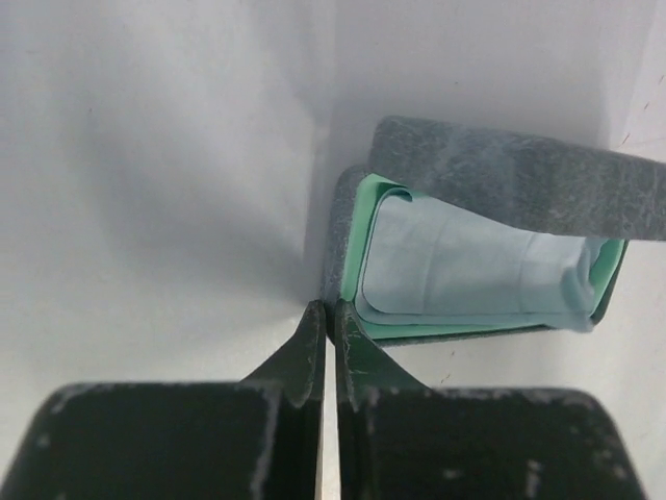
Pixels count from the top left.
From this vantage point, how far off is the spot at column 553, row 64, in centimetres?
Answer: 17.1
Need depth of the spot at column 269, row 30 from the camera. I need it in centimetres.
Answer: 12.2
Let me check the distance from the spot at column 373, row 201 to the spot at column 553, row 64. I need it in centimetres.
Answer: 10.4
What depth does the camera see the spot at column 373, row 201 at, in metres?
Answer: 0.145
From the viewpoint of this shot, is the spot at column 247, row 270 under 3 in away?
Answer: no
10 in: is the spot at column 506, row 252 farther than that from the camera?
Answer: no
